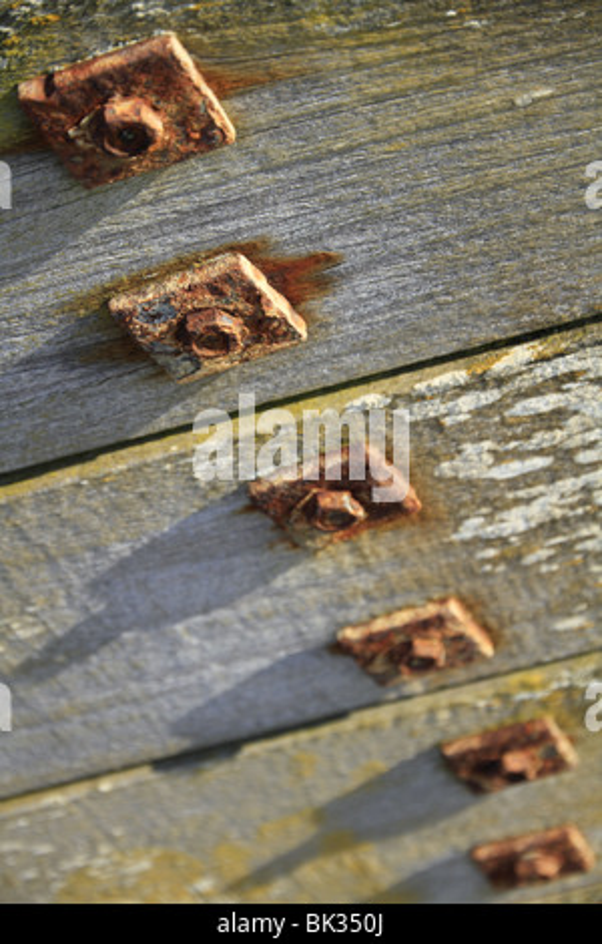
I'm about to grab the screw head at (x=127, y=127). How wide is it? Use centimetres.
2.1 centimetres

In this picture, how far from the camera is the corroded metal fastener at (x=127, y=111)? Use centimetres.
36.2 centimetres

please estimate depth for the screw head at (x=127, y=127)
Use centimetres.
36.5 centimetres

